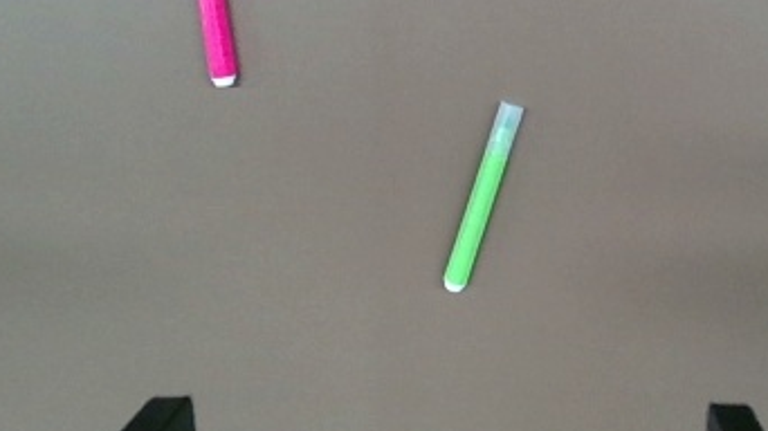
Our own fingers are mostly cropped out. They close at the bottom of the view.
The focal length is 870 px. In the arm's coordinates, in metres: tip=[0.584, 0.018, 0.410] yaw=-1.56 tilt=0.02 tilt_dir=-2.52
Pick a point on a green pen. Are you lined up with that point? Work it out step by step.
Green pen: at (508, 115)
Spot straight below the gripper: (488, 118)
Offset right in the picture ~ 0.013 m
Offset up in the picture ~ 0.002 m
Picture right, in the arm's axes = (cos(yaw), sin(yaw)) = (cos(-1.56), sin(-1.56)) = (0.011, -1.000)
Picture up, in the arm's axes = (-sin(yaw), cos(yaw)) = (1.000, 0.011)
Move = offset right * picture right + offset up * picture up = 0.013 * (0.011, -1.000) + 0.002 * (1.000, 0.011) = (0.002, -0.013) m
Goal = tip + move = (0.584, 0.018) + (0.002, -0.013) = (0.586, 0.005) m
Distance to move = sqrt(0.002**2 + (-0.013)**2) = 0.013 m
Lined up (within 0.02 m)? 0.013 < 0.02, so yes
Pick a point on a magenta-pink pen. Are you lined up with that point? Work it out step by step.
Magenta-pink pen: at (221, 50)
Spot straight below the gripper: (488, 118)
Offset right in the picture ~ -0.170 m
Offset up in the picture ~ 0.048 m
Picture right, in the arm's axes = (cos(yaw), sin(yaw)) = (cos(-1.56), sin(-1.56)) = (0.011, -1.000)
Picture up, in the arm's axes = (-sin(yaw), cos(yaw)) = (1.000, 0.011)
Move = offset right * picture right + offset up * picture up = -0.170 * (0.011, -1.000) + 0.048 * (1.000, 0.011) = (0.046, 0.171) m
Goal = tip + move = (0.584, 0.018) + (0.046, 0.171) = (0.630, 0.189) m
Distance to move = sqrt(0.046**2 + 0.171**2) = 0.177 m
Lined up (within 0.02 m)? 0.177 >= 0.02, so no
